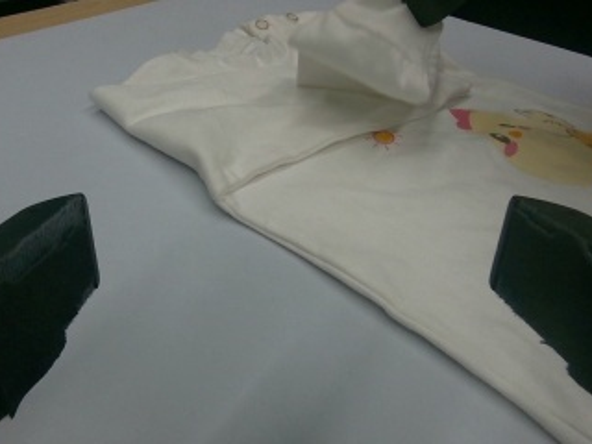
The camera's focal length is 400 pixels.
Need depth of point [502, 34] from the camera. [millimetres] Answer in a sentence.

The estimated depth of point [502, 34] from the camera is 449 millimetres.

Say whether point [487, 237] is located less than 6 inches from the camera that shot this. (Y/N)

N

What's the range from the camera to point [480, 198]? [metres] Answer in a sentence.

The distance from the camera to point [480, 198] is 0.24 metres.

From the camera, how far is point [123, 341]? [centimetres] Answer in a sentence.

In this image, the depth of point [123, 341] is roughly 15 centimetres.

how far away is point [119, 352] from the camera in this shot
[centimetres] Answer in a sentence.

Measured from the camera, point [119, 352] is 14 centimetres away.

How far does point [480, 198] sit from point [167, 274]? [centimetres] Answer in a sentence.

The actual distance between point [167, 274] and point [480, 198] is close to 18 centimetres.

